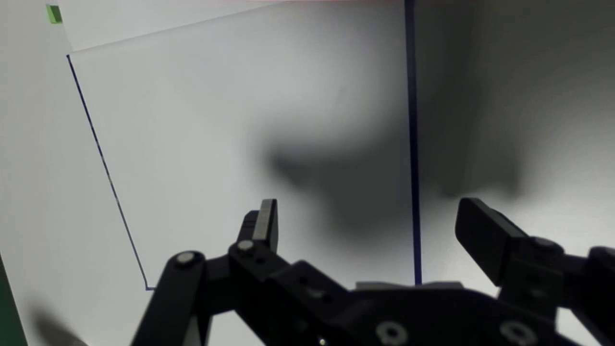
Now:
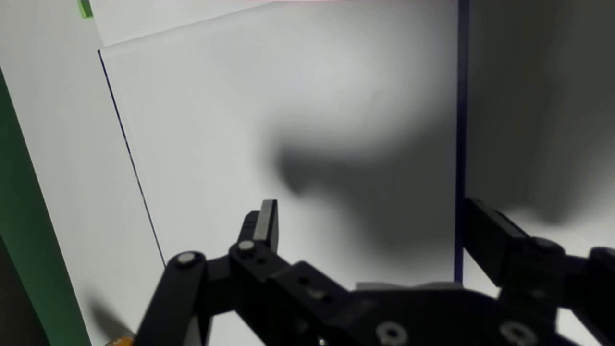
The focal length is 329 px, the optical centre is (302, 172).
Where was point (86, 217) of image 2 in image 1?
[36, 224]
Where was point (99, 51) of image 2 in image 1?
[68, 56]
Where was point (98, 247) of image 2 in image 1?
[48, 256]
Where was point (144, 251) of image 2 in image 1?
[102, 257]
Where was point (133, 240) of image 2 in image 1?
[90, 246]
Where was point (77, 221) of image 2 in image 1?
[26, 228]
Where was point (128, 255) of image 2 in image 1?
[83, 262]
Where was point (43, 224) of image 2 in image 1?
out of view
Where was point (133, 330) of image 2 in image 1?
[84, 343]
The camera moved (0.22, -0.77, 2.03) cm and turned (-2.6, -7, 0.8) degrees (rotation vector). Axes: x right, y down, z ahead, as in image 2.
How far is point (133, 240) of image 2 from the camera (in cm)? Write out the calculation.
In image 1: (90, 246)
Lens distortion: small
Without the rotation = (90, 246) rotated by (2.6, 7, -0.8) degrees = (145, 229)
Shift in x = 145 - 133 = 12 px
Pixels from centre = 145 - 302 = -157 px
Depth = (focal length × move right - pixels from centre × move ahead) / shift = (329 × 0.22 - (-157) × 2.03) / 12 = (72.38 - (-318.71)) / 12 = 391.09 / 12 = 32.6 cm
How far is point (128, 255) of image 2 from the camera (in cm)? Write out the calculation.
In image 1: (83, 262)
Lens distortion: small
Without the rotation = (83, 262) rotated by (2.6, 7, -0.8) degrees = (140, 243)
Shift in x = 140 - 128 = 12 px
Pixels from centre = 140 - 302 = -162 px
Depth = (focal length × move right - pixels from centre × move ahead) / shift = (329 × 0.22 - (-162) × 2.03) / 12 = (72.38 - (-328.86)) / 12 = 401.24 / 12 = 33.4 cm
